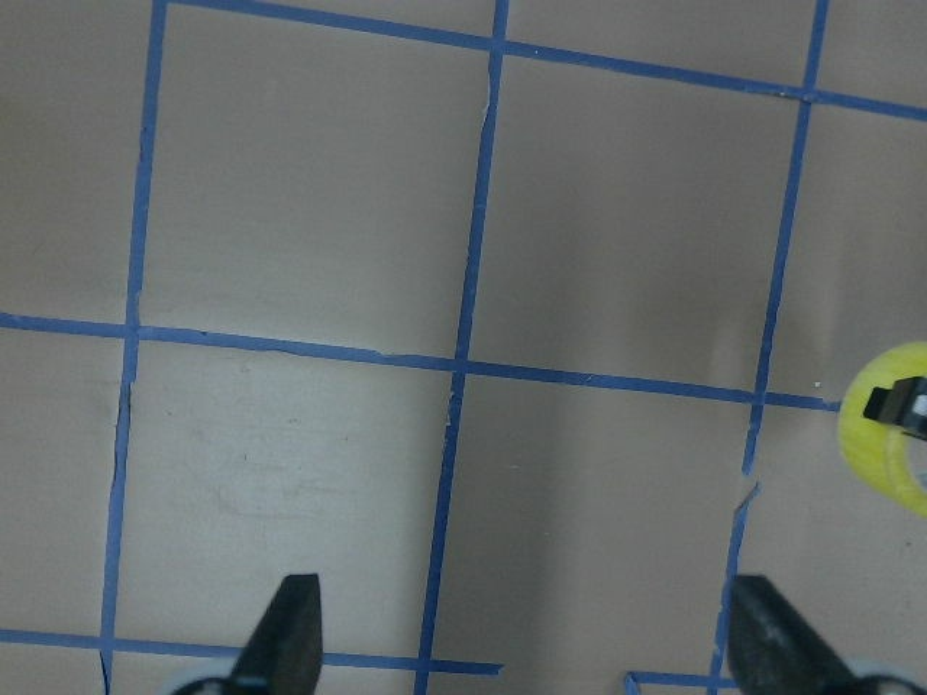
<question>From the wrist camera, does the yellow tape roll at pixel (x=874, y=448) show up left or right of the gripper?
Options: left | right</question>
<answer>right</answer>
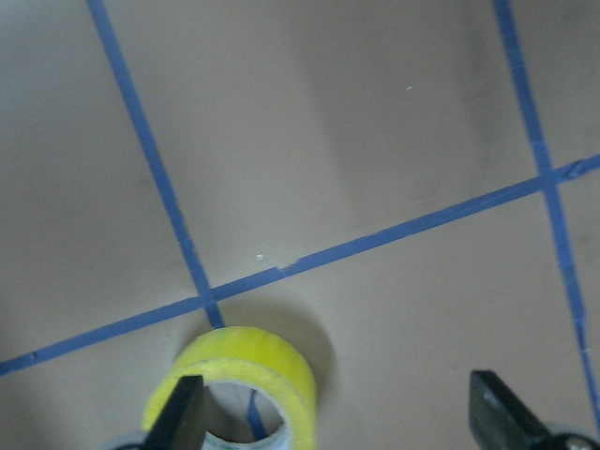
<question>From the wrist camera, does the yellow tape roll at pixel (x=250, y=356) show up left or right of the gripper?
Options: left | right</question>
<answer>left</answer>
